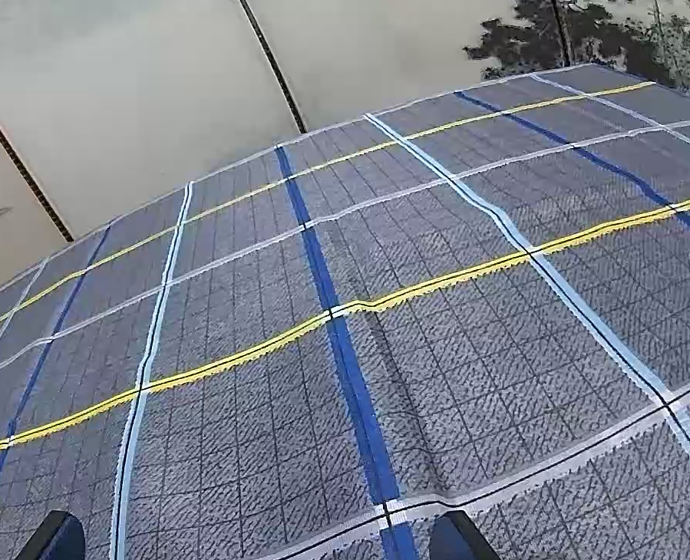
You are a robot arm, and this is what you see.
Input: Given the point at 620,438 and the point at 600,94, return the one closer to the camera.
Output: the point at 620,438
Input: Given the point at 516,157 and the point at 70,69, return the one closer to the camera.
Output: the point at 516,157
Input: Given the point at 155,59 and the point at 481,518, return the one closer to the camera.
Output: the point at 481,518
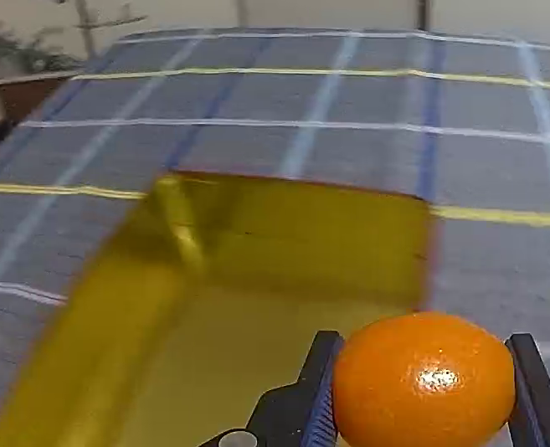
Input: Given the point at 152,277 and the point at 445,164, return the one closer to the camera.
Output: the point at 152,277
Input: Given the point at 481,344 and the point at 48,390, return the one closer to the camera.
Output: the point at 481,344
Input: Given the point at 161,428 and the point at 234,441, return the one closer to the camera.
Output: the point at 234,441
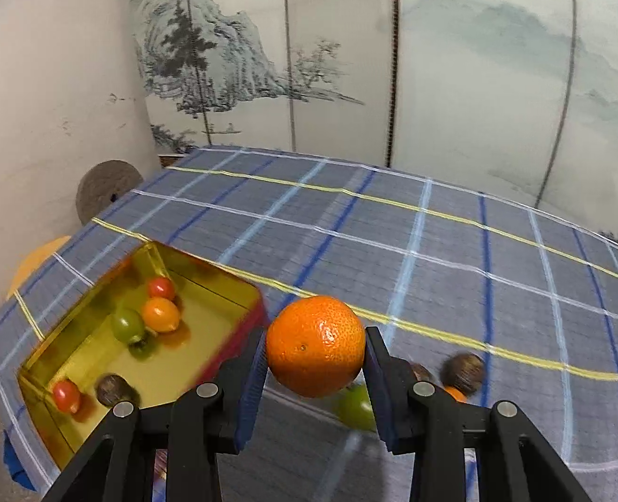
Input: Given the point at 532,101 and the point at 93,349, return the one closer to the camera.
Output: the point at 93,349
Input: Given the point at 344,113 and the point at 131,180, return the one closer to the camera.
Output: the point at 344,113
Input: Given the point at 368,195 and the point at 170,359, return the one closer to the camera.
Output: the point at 170,359
